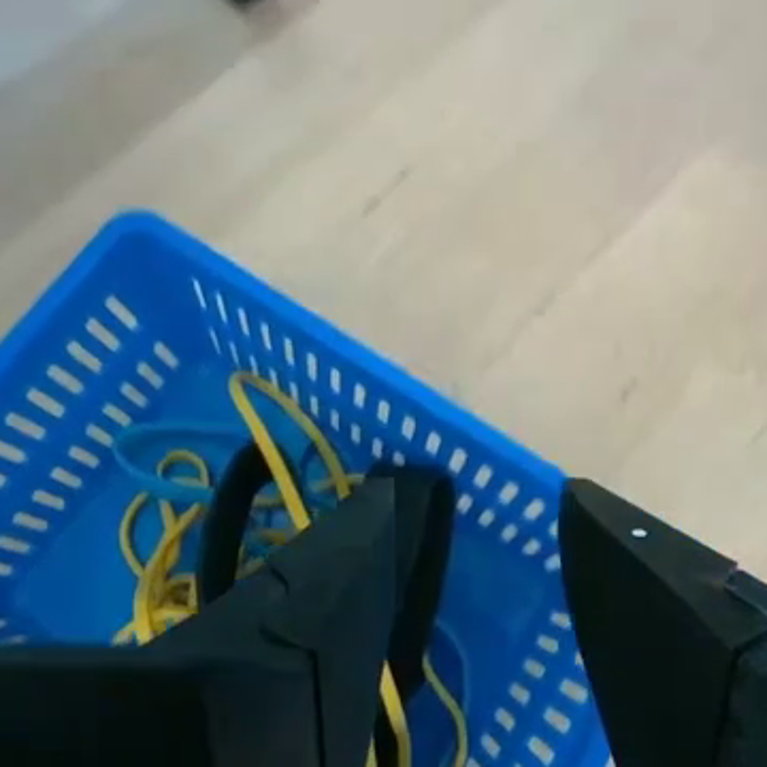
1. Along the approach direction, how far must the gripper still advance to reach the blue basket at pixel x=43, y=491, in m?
0.063 m from the fingertips.
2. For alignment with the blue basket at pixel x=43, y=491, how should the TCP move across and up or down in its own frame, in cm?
The gripper should go 10.6 cm left and 3.1 cm down.
